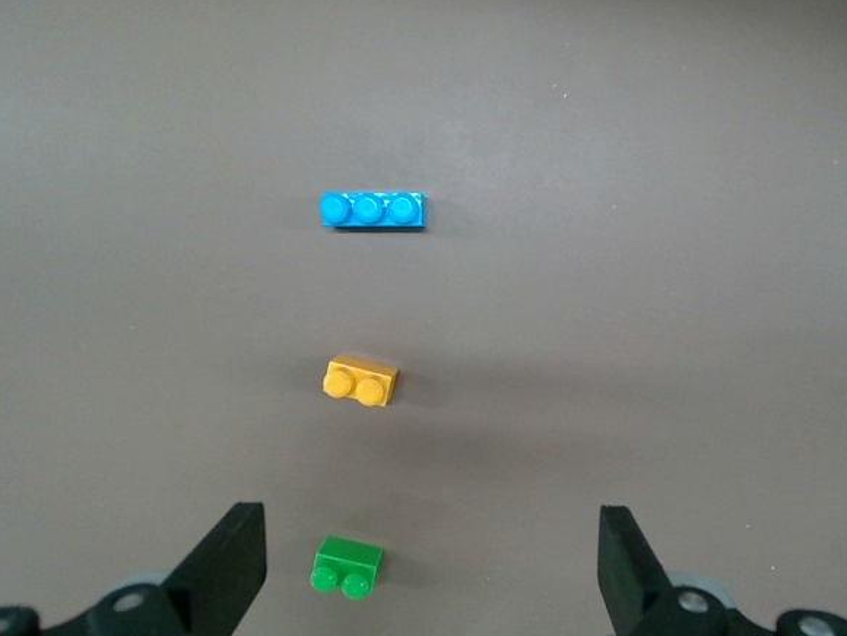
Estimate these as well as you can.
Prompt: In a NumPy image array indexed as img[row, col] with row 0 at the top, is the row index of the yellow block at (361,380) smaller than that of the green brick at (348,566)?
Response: yes

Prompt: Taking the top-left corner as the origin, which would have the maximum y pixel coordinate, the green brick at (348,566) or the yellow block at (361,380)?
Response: the green brick

